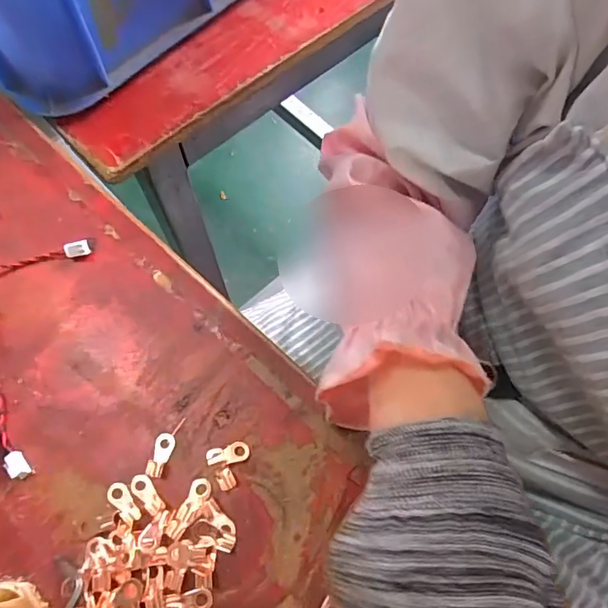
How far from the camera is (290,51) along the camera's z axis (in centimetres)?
44.7

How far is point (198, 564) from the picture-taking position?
0.267 meters

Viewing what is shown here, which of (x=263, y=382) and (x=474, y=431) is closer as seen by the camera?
(x=474, y=431)

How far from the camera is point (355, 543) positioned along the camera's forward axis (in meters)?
0.184

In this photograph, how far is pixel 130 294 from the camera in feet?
1.109

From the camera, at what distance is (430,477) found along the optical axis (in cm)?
19.5

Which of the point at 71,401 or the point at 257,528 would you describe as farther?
the point at 71,401

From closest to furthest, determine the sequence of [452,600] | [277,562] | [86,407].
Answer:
[452,600]
[277,562]
[86,407]

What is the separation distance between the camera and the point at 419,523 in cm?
17.7

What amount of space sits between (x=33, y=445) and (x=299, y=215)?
0.932m

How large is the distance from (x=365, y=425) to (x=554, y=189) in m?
0.162

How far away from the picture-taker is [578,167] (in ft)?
0.682

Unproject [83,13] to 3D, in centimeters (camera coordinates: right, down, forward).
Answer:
(-16.2, -21.2, 37.5)

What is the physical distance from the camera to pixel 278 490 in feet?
0.942

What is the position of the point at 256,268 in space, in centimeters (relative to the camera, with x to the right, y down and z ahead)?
(-10.8, -7.7, 112.0)

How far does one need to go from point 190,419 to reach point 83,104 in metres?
0.278

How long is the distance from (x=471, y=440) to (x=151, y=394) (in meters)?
0.196

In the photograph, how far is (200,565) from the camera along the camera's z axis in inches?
10.48

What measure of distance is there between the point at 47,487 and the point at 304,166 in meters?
1.023

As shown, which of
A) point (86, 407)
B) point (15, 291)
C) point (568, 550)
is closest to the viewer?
point (86, 407)

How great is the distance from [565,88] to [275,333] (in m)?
0.360

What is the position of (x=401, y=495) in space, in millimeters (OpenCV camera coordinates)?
(38, 76, 193)

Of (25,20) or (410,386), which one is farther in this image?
(25,20)
